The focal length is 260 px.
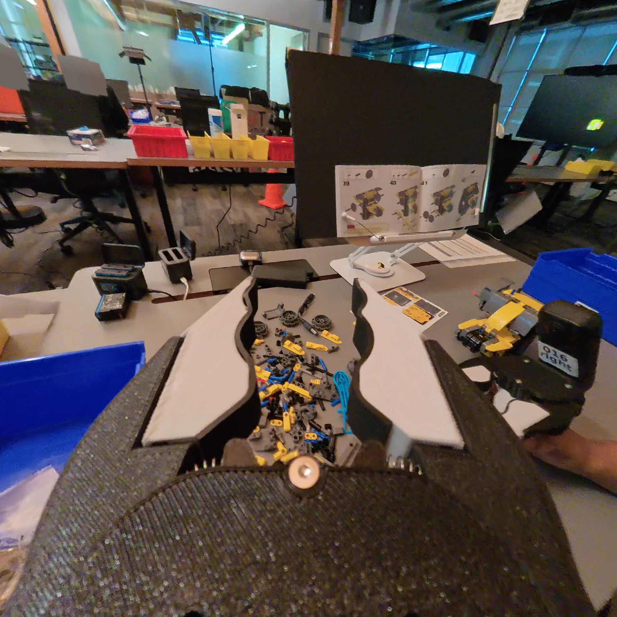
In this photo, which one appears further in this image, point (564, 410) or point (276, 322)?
point (276, 322)

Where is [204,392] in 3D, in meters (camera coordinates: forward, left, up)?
(0.073, 0.029, -0.024)

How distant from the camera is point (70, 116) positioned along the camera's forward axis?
1873 mm

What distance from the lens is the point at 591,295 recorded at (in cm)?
55.4

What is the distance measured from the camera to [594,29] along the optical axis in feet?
14.80

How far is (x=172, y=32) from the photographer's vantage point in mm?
4746

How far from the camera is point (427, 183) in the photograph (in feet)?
1.72

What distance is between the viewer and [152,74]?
16.124 ft

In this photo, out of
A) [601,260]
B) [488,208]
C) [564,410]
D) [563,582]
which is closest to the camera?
[563,582]

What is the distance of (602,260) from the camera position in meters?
0.68

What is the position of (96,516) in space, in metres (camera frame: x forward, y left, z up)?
(0.049, 0.040, -0.039)

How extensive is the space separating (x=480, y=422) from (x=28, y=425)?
455mm

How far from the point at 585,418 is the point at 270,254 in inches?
27.62

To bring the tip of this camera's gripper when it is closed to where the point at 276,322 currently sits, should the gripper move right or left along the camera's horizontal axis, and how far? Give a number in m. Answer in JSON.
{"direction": "left", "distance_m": 0.062}

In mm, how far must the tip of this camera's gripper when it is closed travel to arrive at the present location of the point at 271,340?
325

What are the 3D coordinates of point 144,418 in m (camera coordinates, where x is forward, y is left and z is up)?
(0.066, 0.042, -0.028)

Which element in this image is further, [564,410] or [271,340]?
[271,340]

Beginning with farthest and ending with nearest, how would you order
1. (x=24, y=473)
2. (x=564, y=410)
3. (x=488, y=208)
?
(x=488, y=208) > (x=24, y=473) > (x=564, y=410)

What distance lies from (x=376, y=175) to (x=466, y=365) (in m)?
0.37

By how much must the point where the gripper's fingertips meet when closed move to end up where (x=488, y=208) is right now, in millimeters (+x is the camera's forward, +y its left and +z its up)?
(2174, -1616, 882)

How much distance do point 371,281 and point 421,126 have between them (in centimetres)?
32.5

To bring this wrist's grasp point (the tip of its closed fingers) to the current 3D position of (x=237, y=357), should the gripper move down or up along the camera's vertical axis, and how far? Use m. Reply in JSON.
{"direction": "down", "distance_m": 0.030}

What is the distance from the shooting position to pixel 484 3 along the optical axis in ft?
15.61

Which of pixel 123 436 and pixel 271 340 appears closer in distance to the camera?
pixel 123 436

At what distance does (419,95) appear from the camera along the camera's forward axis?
1.567 ft

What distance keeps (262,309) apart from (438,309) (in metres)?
0.40

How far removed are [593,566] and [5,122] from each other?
4.91 meters
